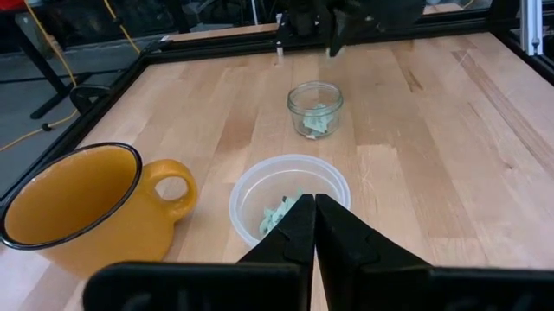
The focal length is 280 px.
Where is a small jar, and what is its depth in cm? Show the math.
Position in the image: (314, 104)
Edge pixels: (309, 82), (326, 136)
Size in the image = sqrt((326 - 309)**2 + (136 - 82)**2) = 57 px
Physical size ~ 7.8 cm
Distance from the camera = focal length * physical size / size in the image = 280 * 7.8 / 57 = 38.3 cm
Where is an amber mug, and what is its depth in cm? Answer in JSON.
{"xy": [87, 214], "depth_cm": 28.3}
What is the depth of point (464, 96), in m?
0.399
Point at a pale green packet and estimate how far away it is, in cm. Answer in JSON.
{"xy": [272, 215], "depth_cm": 28.8}
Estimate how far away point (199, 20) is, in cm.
279.2
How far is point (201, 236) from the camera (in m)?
0.293
